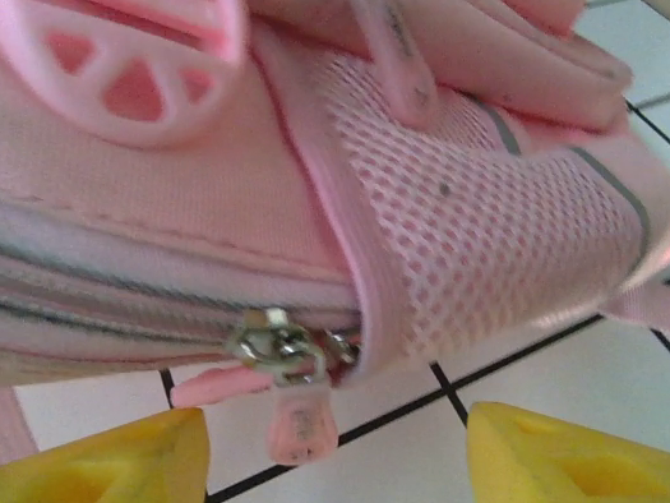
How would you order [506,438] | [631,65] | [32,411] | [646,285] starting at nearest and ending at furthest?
1. [506,438]
2. [32,411]
3. [646,285]
4. [631,65]

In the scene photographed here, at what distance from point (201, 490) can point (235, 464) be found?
97 millimetres

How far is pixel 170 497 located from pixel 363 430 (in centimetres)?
12.6

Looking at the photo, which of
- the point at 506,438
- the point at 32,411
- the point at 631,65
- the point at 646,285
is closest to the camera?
the point at 506,438

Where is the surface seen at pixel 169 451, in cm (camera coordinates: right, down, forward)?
(-2.5, 2.9, 7.4)

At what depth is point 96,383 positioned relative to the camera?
19.1cm

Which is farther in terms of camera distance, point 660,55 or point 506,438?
point 660,55

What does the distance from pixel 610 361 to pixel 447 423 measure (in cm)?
7.9

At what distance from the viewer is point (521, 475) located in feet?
0.222

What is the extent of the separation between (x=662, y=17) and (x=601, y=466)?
41.3 centimetres

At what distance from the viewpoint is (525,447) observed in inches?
2.83

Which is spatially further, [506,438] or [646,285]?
[646,285]

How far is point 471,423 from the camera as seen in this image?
0.090 m

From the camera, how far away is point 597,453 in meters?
0.071

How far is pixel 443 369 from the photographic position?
206 millimetres

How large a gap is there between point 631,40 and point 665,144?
10.4cm

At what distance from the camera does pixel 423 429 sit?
193mm

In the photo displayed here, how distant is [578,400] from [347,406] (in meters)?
0.094

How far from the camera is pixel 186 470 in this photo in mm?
81

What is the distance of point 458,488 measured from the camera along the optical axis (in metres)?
0.182

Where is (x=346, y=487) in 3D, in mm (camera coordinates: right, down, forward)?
(4, 84, 179)

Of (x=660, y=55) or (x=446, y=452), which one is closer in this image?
(x=446, y=452)

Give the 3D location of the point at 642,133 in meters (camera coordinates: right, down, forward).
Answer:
(0.180, -0.069, 0.295)
